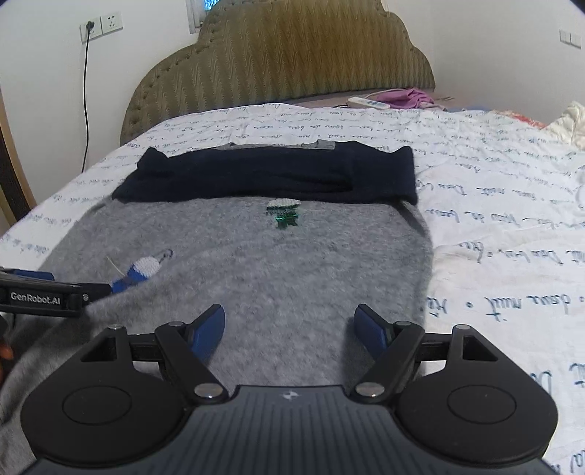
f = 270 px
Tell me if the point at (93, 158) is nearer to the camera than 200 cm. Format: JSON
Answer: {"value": true}
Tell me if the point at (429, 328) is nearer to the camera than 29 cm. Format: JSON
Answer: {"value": true}
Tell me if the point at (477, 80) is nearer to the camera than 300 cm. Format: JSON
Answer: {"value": true}
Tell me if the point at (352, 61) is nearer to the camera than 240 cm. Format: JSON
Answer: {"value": true}
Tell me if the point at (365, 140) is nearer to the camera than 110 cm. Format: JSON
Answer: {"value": true}
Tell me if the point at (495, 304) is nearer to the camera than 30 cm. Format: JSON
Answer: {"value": true}
